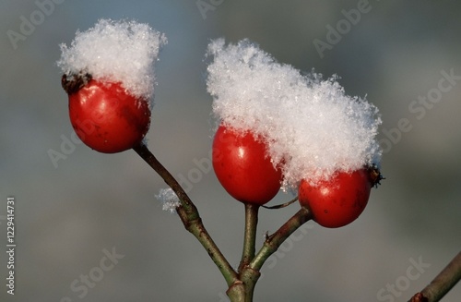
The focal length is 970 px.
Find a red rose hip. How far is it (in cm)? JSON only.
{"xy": [108, 115], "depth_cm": 14.7}
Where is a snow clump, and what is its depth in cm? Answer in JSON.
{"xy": [291, 113], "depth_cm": 15.7}
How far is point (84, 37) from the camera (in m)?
0.153
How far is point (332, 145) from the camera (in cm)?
15.6
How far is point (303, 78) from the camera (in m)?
0.163
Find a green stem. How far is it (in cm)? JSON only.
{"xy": [190, 215], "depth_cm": 15.0}
